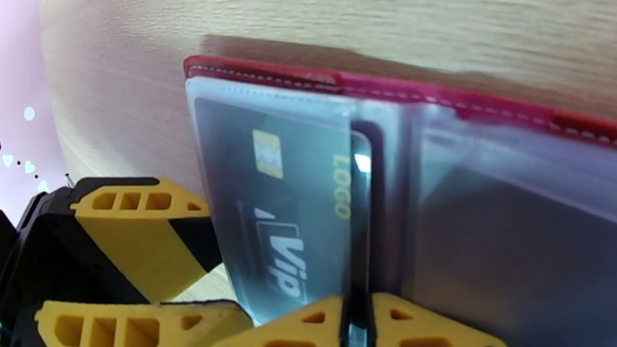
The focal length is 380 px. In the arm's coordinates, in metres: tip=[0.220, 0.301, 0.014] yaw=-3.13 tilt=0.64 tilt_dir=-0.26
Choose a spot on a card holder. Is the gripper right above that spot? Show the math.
Card holder: pixel (483, 104)
Where the gripper would land: (381, 290)
Error right in the image ≈ 0.023 m
Error up in the image ≈ 0.057 m
Image right, in the arm's axes = (cos(yaw), sin(yaw)) = (cos(-3.13), sin(-3.13)) = (-1.000, -0.012)
Image up, in the arm's axes = (-sin(yaw), cos(yaw)) = (0.012, -1.000)
Move = error right · image right + error up · image up = 0.023 · (-1.000, -0.012) + 0.057 · (0.012, -1.000) = (-0.022, -0.057) m
Goal = tip + move = (0.220, 0.301) + (-0.022, -0.057) = (0.198, 0.244) m
Length of the move = √((-0.022)² + (-0.057)²) = 0.061 m
Lined up (within 0.02 m)? 0.061 ≥ 0.02, so no
